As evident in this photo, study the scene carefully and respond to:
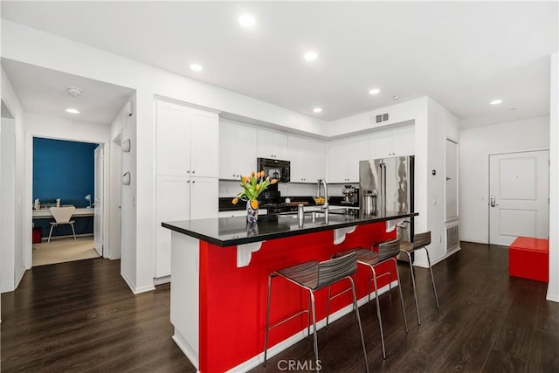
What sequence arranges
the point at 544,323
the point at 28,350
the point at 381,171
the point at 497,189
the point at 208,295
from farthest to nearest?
the point at 497,189 → the point at 381,171 → the point at 544,323 → the point at 28,350 → the point at 208,295

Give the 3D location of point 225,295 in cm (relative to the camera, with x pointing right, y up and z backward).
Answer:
(-35, -70, -165)

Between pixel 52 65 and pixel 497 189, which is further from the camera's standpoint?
pixel 497 189

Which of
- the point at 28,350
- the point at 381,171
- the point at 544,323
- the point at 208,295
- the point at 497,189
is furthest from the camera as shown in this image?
the point at 497,189

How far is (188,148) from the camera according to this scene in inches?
136

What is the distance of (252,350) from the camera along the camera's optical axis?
1.79 metres

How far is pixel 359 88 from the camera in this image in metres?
3.77

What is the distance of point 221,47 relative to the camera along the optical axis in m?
2.69

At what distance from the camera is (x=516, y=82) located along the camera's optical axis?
3.53m

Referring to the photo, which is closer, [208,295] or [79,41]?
[208,295]

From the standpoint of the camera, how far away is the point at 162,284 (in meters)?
3.28

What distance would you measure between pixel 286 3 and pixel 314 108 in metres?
2.71

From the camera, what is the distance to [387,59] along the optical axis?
116 inches

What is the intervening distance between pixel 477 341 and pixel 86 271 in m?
4.80

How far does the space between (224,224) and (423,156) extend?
137 inches

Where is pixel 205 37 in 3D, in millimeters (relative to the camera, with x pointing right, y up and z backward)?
(-719, 1455, -2502)

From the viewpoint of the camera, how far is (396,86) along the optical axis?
3697mm

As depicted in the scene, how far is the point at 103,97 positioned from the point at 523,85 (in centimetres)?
569

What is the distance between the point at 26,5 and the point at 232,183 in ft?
10.9

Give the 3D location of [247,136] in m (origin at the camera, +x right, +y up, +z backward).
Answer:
(-0.58, 0.90, -4.64)

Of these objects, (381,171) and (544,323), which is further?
(381,171)

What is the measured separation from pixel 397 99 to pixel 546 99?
7.85 ft

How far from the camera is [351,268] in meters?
1.75
